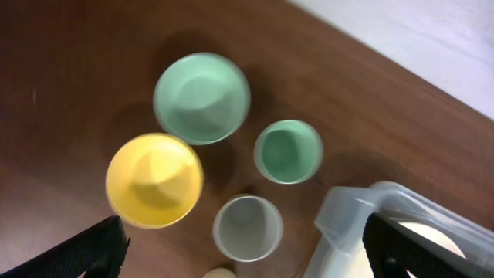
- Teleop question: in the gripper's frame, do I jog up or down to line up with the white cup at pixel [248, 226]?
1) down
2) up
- 1
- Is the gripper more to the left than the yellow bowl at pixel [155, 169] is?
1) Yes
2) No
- 2
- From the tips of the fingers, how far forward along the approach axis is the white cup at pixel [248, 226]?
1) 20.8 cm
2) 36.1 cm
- 1
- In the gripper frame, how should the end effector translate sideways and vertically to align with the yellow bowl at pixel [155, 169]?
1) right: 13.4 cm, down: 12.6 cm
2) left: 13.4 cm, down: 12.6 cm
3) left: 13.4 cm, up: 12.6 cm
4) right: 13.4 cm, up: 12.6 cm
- 2
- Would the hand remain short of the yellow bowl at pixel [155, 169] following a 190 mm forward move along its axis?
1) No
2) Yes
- 2
